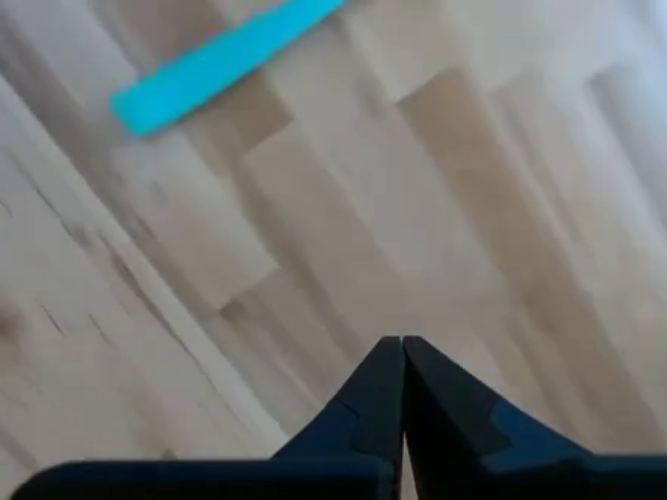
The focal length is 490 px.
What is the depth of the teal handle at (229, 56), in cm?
19.2
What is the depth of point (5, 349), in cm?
20.2
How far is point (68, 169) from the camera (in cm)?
20.1
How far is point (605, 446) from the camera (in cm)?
27.3
